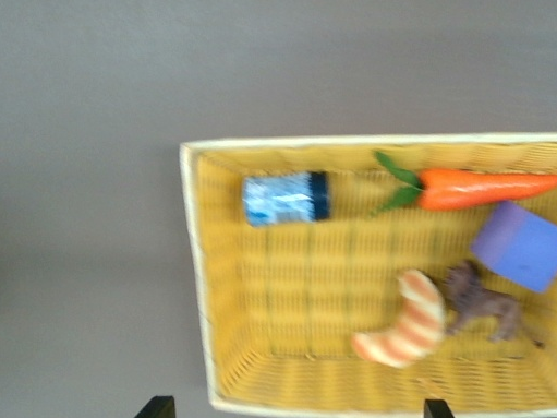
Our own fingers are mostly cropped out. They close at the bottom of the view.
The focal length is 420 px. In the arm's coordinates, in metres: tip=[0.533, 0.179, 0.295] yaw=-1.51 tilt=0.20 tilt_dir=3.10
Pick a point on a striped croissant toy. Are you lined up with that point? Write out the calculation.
Striped croissant toy: pixel (396, 346)
Going straight down, the gripper lands at: (323, 225)
Offset right in the image ~ 0.076 m
Offset up in the image ~ -0.127 m
Image right, in the arm's axes = (cos(yaw), sin(yaw)) = (cos(-1.51), sin(-1.51)) = (0.061, -0.998)
Image up, in the arm's axes = (-sin(yaw), cos(yaw)) = (0.998, 0.061)
Move = offset right * image right + offset up * image up = 0.076 * (0.061, -0.998) + (-0.127) * (0.998, 0.061) = (-0.122, -0.084) m
Target = tip + move = (0.533, 0.179) + (-0.122, -0.084) = (0.411, 0.095) m
Distance to move = sqrt((-0.122)**2 + (-0.084)**2) = 0.148 m
Lined up (within 0.02 m)? 0.148 >= 0.02, so no
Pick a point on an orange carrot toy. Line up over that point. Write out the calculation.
Orange carrot toy: pixel (439, 188)
Going straight down, the gripper lands at: (323, 225)
Offset right in the image ~ 0.110 m
Offset up in the image ~ 0.044 m
Image right, in the arm's axes = (cos(yaw), sin(yaw)) = (cos(-1.51), sin(-1.51)) = (0.061, -0.998)
Image up, in the arm's axes = (-sin(yaw), cos(yaw)) = (0.998, 0.061)
Move = offset right * image right + offset up * image up = 0.110 * (0.061, -0.998) + 0.044 * (0.998, 0.061) = (0.051, -0.107) m
Target = tip + move = (0.533, 0.179) + (0.051, -0.107) = (0.584, 0.072) m
Distance to move = sqrt(0.051**2 + (-0.107)**2) = 0.119 m
Lined up to begin with (within 0.02 m)? 0.119 >= 0.02, so no
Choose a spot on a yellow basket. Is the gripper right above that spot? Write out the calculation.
Yellow basket: pixel (287, 290)
Going straight down, the gripper lands at: (323, 225)
Offset right in the image ~ -0.042 m
Offset up in the image ~ -0.075 m
Image right, in the arm's axes = (cos(yaw), sin(yaw)) = (cos(-1.51), sin(-1.51)) = (0.061, -0.998)
Image up, in the arm's axes = (-sin(yaw), cos(yaw)) = (0.998, 0.061)
Move = offset right * image right + offset up * image up = -0.042 * (0.061, -0.998) + (-0.075) * (0.998, 0.061) = (-0.077, 0.037) m
Target = tip + move = (0.533, 0.179) + (-0.077, 0.037) = (0.456, 0.216) m
Distance to move = sqrt((-0.077)**2 + 0.037**2) = 0.085 m
Lined up (within 0.02 m)? 0.085 >= 0.02, so no
